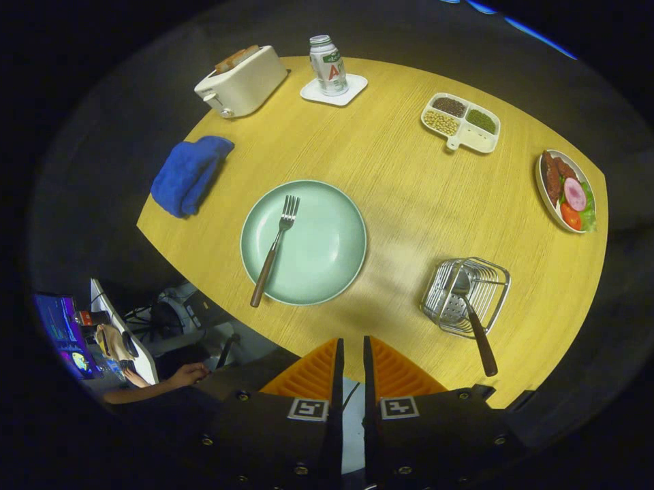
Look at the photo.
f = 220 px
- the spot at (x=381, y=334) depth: 0.312 metres
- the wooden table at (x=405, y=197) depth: 0.338 metres
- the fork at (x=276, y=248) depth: 0.345 metres
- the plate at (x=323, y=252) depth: 0.348 metres
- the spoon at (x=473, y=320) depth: 0.212 metres
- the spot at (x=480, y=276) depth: 0.284 metres
